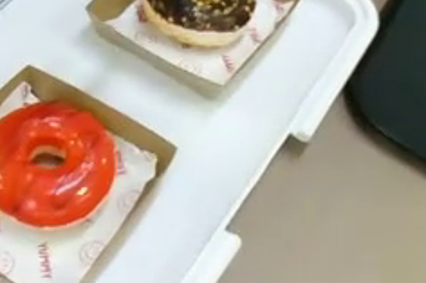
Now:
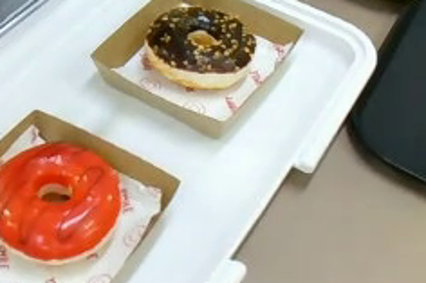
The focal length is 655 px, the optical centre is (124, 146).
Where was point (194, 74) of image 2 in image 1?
[191, 32]
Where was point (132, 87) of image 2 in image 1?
[127, 41]
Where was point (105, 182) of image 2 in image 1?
[100, 147]
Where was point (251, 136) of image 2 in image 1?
[247, 98]
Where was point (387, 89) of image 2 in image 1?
[386, 55]
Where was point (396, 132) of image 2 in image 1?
[393, 101]
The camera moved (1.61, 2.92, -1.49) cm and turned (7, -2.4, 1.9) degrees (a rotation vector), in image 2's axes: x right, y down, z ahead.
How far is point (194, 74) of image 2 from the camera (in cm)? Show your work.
In image 1: (191, 32)
Lens distortion: small
Without the rotation = (191, 32) rotated by (-7, 2.4, -1.9) degrees = (215, 110)
Shift in y = 110 − 74 = 36 px
Pixels from centre = 110 − 146 = -36 px
Depth = (focal length × move down − pixels from centre × move ahead) / shift = (655 × 2.92 − (-36) × (-1.49)) / 36 = (1912.6 − 53.64) / 36 = 1858.96 / 36 = 51.6 cm
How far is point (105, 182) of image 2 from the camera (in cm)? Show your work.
In image 1: (100, 147)
Lens distortion: small
Without the rotation = (100, 147) rotated by (-7, 2.4, -1.9) degrees = (129, 228)
Shift in y = 228 − 182 = 46 px
Pixels from centre = 228 − 146 = 82 px
Depth = (focal length × move down − pixels from centre × move ahead) / shift = (655 × 2.92 − 82 × (-1.49)) / 46 = (1912.6 − (-122.18)) / 46 = 2034.78 / 46 = 44.2 cm
